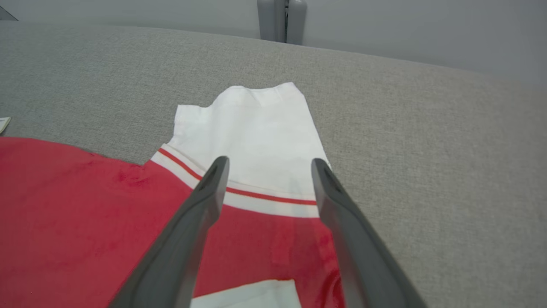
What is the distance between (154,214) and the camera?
0.519 ft

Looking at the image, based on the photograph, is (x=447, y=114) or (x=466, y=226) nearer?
(x=466, y=226)

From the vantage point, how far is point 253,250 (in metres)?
0.15

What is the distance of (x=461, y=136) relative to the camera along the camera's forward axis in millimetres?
184

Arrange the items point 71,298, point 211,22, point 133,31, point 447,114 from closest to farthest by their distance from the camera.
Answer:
1. point 71,298
2. point 447,114
3. point 133,31
4. point 211,22

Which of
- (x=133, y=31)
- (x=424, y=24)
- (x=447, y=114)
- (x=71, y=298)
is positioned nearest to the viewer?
(x=71, y=298)

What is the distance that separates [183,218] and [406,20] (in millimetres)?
532

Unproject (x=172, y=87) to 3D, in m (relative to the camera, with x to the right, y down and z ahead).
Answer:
(-0.101, -0.064, 0.210)

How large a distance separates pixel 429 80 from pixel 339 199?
0.22 m

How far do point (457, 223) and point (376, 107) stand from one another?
0.12 metres

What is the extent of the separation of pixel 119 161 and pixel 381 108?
23.8 centimetres

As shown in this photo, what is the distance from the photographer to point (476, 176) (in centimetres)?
16.9

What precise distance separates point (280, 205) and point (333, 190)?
0.277 feet

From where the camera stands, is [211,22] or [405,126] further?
[211,22]

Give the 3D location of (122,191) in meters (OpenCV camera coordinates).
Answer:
(-0.120, 0.032, 0.164)

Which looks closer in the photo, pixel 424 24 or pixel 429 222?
pixel 429 222

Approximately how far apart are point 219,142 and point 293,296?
0.414ft

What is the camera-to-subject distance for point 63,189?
0.17 metres

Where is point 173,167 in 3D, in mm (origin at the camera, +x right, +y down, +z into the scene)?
(-81, 14, 170)

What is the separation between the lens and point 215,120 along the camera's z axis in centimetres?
18.4

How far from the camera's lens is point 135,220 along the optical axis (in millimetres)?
157

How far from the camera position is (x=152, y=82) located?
0.21 m

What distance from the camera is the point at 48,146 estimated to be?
18.2 cm
